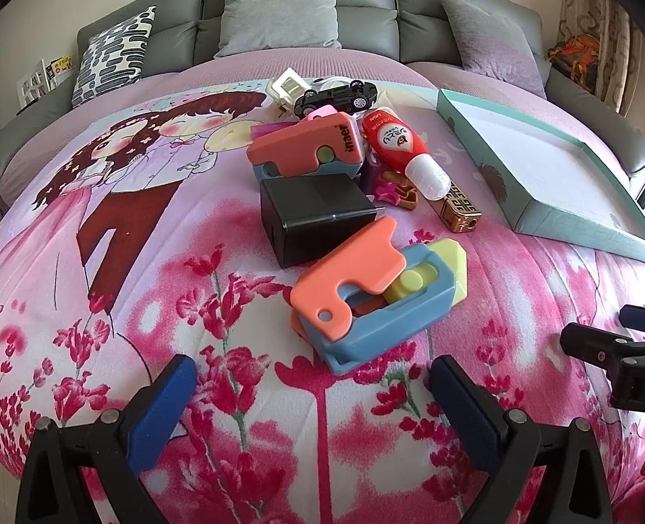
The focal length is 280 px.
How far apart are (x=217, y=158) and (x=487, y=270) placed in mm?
217

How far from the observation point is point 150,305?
0.120 meters

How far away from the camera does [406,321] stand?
102 mm

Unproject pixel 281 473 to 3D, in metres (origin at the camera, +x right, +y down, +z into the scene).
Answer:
(-0.013, 0.073, 0.074)

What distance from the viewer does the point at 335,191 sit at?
14.0cm

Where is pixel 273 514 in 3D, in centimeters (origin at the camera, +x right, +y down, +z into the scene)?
(-1.6, 8.5, 6.3)

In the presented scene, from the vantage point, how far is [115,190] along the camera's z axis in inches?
7.32

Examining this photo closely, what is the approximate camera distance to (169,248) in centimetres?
14.4

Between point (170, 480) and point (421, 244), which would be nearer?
point (170, 480)

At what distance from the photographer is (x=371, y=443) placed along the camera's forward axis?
0.274 ft

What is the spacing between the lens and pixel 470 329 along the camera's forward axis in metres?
0.115

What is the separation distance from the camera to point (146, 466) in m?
0.051

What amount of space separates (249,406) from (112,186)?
0.758 feet

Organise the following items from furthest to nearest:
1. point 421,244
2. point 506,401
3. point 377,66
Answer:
point 377,66 → point 421,244 → point 506,401

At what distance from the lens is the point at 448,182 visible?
0.138 metres

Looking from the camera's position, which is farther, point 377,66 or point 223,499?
point 377,66

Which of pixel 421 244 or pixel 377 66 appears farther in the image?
pixel 377 66

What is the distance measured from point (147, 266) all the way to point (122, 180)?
13.0 centimetres

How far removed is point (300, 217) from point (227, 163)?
0.120 meters

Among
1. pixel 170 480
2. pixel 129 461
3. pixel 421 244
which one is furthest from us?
pixel 421 244

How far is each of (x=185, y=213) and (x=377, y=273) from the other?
12.9 cm

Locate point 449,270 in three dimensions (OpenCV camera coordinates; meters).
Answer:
(0.058, 0.003, 0.117)

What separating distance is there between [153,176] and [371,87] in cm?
20.3
